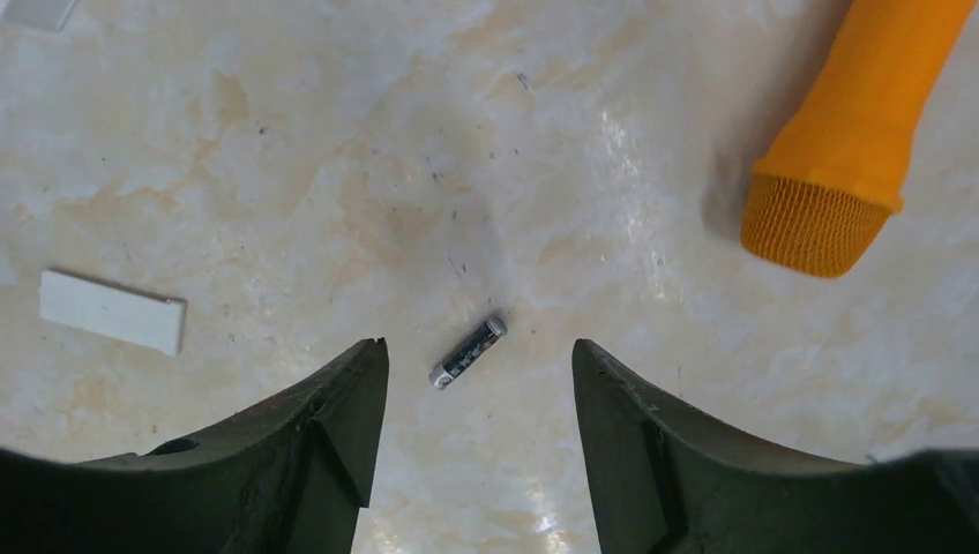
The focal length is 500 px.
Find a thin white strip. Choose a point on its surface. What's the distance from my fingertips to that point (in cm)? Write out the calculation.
Where the fingertips would meet: at (476, 349), depth ≈ 14.9 cm
Thin white strip: at (83, 305), depth ≈ 22.4 cm
Forward = object depth − fingertip depth = 22.4 − 14.9 = 7.5 cm
Right of the fingertips ≈ -18.1 cm
Down from the fingertips ≈ -0.9 cm
Straight-line distance = √(forward² + right² + down²) = √(7.5² + (-18.1)² + (-0.9)²) = 19.6 cm
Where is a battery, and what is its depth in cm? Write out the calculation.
Pixel: (484, 337)
Edges: (433, 384), (501, 321)
Span in pixels = √((501 − 433)² + (384 − 321)²) = 93 px
Actual span ≈ 4.4 cm
Depth = focal length × actual span / span in pixels = 500 × 4.4 / 93 = 23.7 cm
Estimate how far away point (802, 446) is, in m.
0.25
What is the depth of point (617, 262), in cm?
21.9
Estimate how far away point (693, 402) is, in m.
0.24
